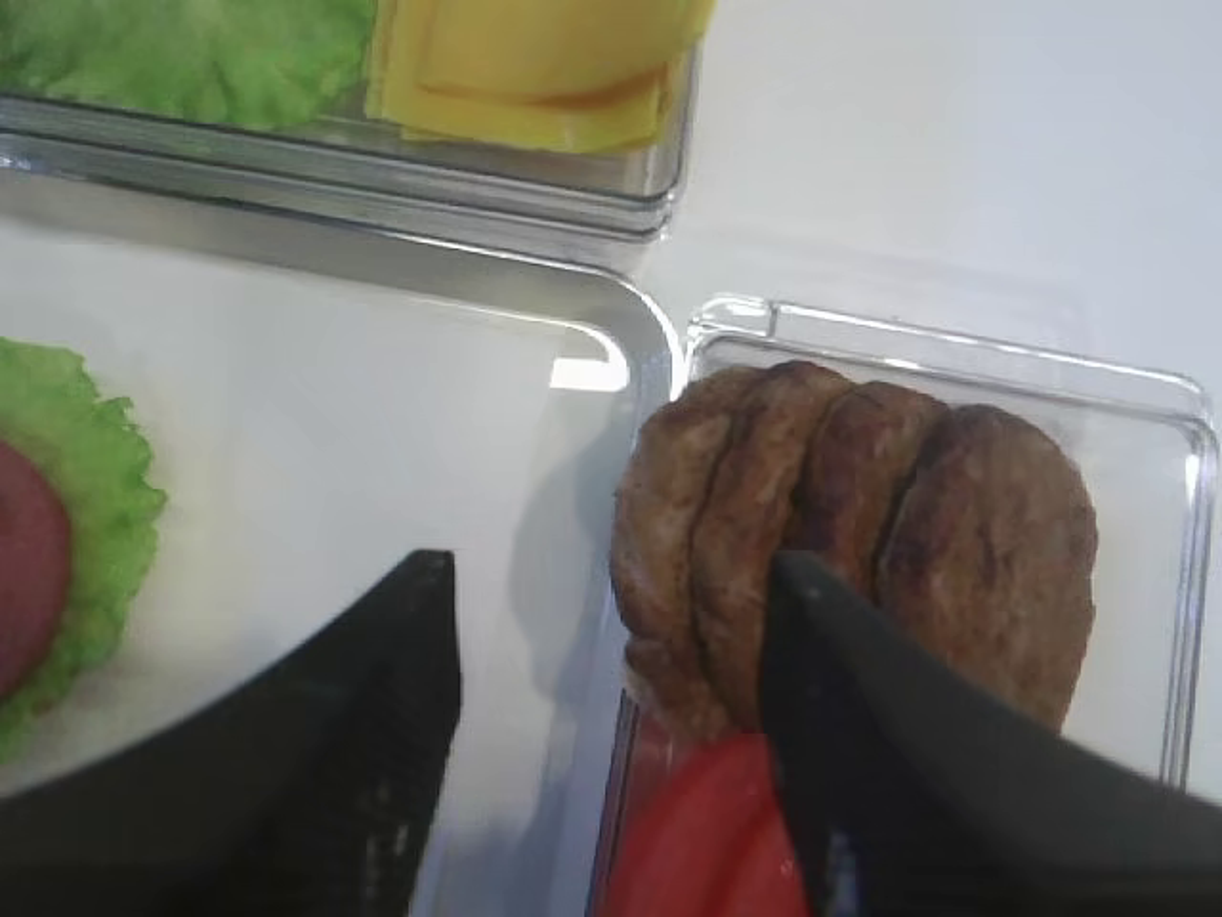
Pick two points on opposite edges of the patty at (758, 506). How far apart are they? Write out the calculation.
True size ≈ 7.9 cm
Opposite edges: (712, 678), (798, 361)
Size in pixels = √((798 - 712)² + (678 - 361)²) = 328 px
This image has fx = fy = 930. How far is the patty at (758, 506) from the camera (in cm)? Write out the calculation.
Distance from the camera = focal length · true size / size in pixels = 930 · 7.9 / 328 = 22.4 cm
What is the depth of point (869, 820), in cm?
7.9
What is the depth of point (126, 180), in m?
0.254
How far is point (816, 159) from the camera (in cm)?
29.3
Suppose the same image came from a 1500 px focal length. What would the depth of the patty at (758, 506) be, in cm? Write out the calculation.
Distance from the camera = focal length · true size / size in pixels = 1500 · 7.9 / 328 = 36.1 cm
